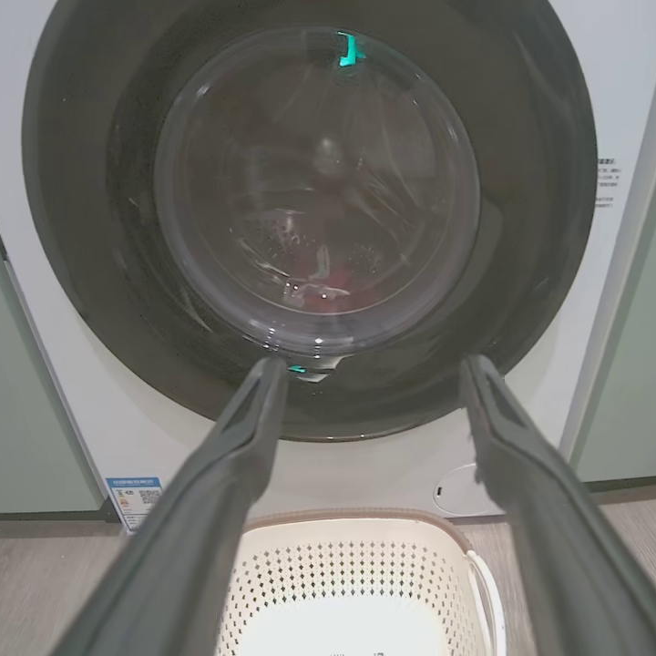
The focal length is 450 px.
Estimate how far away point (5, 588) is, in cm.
59.7
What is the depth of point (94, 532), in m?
0.67
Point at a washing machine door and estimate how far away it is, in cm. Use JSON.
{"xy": [312, 219], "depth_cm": 45.0}
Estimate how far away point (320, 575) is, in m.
0.56
